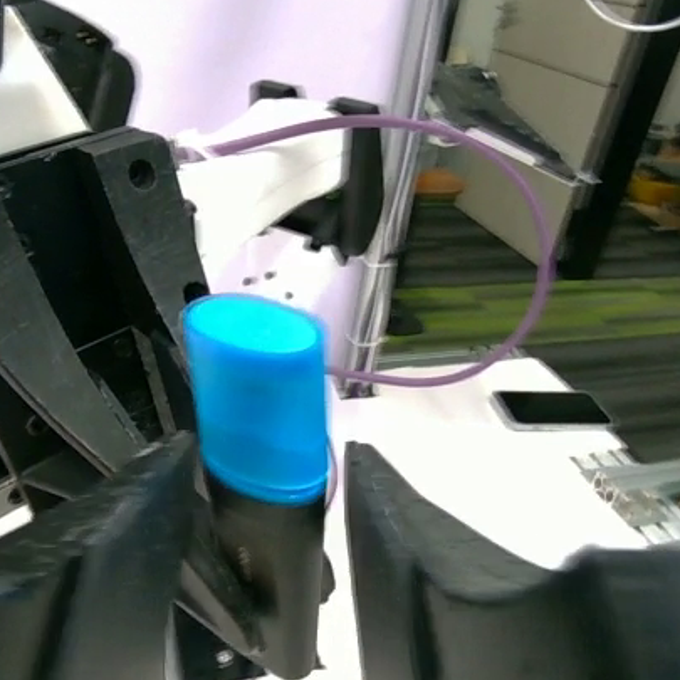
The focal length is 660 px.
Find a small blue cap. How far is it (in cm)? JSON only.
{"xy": [254, 350], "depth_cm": 10.2}
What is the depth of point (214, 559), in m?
0.149
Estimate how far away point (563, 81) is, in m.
2.953
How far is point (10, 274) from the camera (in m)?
0.150
